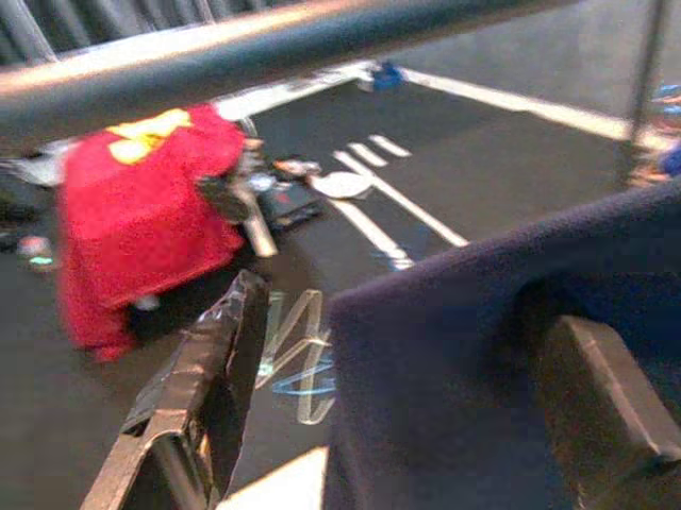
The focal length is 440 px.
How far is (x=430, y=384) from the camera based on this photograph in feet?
0.347

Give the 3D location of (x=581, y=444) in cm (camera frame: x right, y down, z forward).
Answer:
(3.9, 3.1, 7.3)

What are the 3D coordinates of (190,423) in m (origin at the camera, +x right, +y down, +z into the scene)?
(-0.023, 0.024, 0.064)

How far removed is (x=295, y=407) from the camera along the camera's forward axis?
101.2cm

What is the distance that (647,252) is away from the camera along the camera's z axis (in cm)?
8.8

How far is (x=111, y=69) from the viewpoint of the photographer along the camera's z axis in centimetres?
10.0

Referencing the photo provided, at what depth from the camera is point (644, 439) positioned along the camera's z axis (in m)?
0.062

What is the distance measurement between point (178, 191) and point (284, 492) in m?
0.764

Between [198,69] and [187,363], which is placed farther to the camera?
[198,69]

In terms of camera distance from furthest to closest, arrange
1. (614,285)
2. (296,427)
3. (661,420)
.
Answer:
(296,427)
(614,285)
(661,420)

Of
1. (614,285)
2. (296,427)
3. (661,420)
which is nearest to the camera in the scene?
(661,420)

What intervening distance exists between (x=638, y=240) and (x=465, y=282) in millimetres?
34

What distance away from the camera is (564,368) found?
80 millimetres

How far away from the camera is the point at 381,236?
1.468 m

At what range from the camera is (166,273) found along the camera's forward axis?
3.838 ft

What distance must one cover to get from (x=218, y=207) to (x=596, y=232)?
1103mm

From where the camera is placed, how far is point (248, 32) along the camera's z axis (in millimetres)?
106

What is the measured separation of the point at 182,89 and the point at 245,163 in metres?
1.174

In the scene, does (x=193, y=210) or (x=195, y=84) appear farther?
(x=193, y=210)

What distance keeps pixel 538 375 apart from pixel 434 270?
30mm

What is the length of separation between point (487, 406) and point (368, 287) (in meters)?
0.045

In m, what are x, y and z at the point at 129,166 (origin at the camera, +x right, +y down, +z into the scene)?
(-0.593, -0.246, 1.189)
